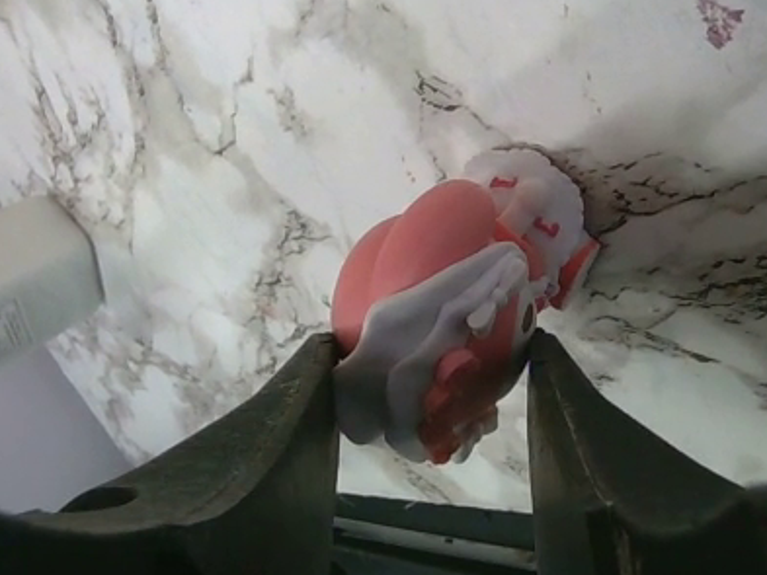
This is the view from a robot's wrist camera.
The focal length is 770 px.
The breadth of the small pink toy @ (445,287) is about 1.4 inches.
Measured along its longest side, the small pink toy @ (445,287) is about 2.6 inches.
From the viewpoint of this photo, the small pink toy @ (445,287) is 4.8 inches away.
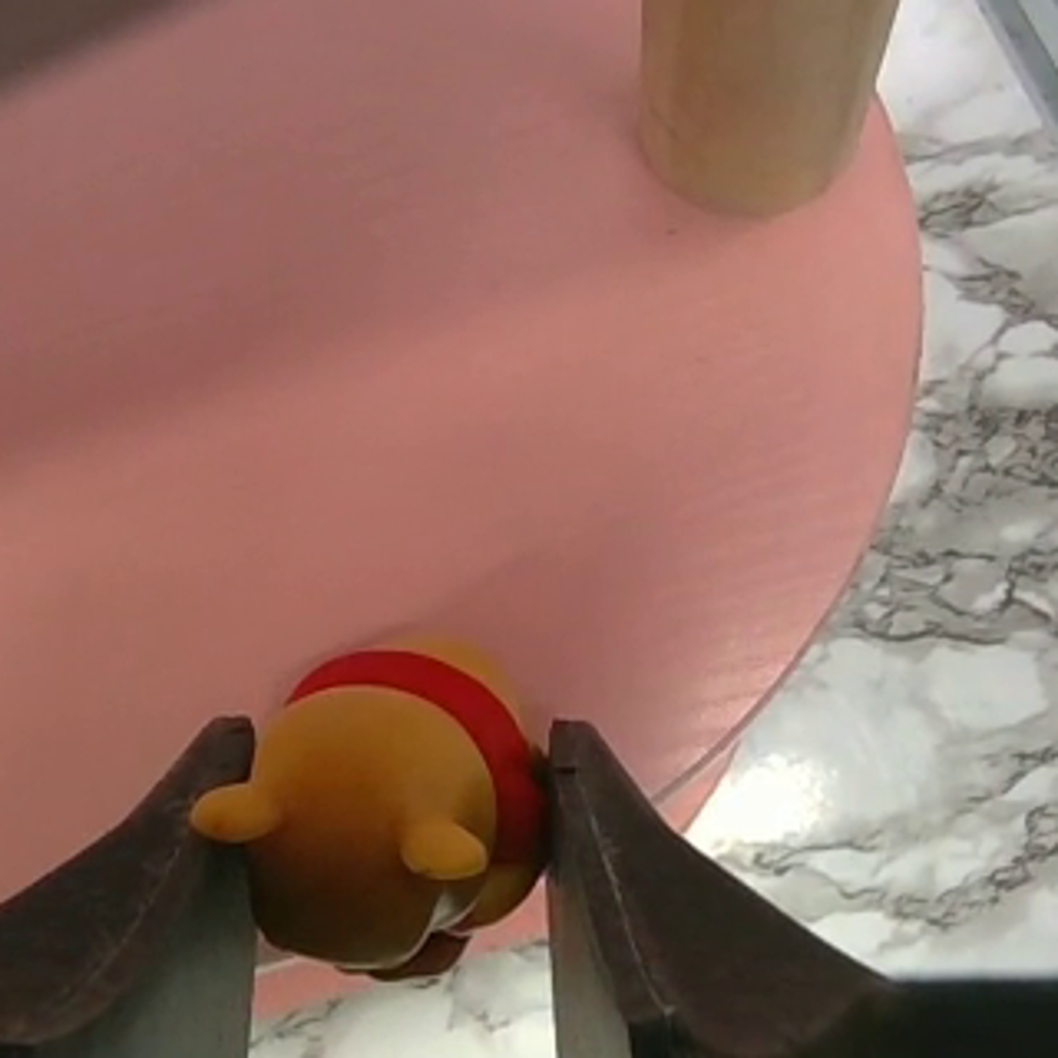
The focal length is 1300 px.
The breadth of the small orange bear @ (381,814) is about 1.4 inches.
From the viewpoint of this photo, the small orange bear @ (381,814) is 4.6 inches away.
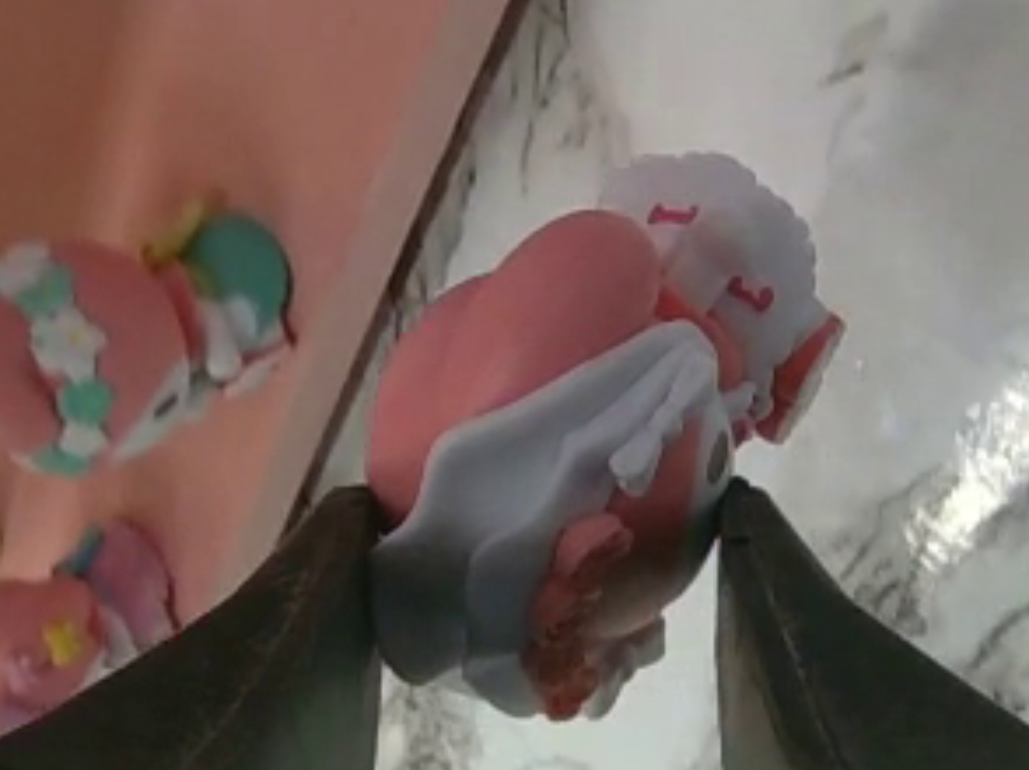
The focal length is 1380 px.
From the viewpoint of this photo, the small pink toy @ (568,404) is 4.8 inches away.
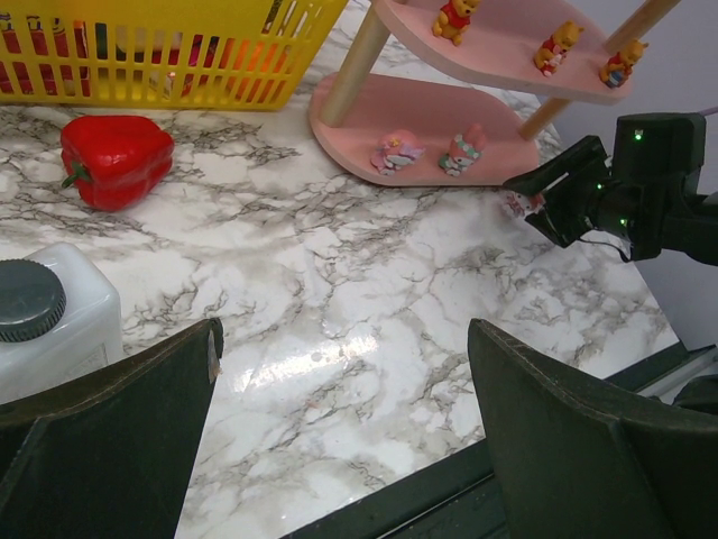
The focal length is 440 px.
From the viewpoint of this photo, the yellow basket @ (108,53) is 15.0 inches away.
